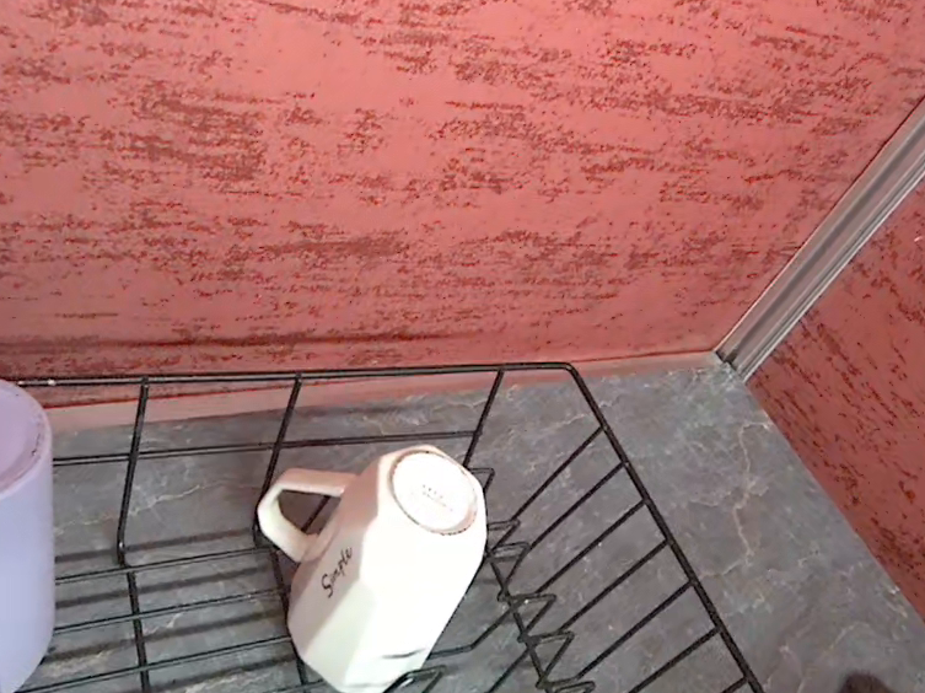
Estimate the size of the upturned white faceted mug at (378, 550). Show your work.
Physical size ~ 10.5 cm
Edge pixels: (363, 470), (403, 677)
Size in pixels = sqrt((403 - 363)**2 + (677 - 470)**2) = 211 px
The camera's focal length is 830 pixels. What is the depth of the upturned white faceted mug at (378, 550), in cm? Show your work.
Distance from the camera = focal length * physical size / size in pixels = 830 * 10.5 / 211 = 41.3 cm
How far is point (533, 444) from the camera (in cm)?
66.5
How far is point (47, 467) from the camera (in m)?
0.325
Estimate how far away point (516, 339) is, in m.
0.717
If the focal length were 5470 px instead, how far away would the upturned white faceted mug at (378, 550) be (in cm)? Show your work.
Distance from the camera = focal length * physical size / size in pixels = 5470 * 10.5 / 211 = 272.2 cm
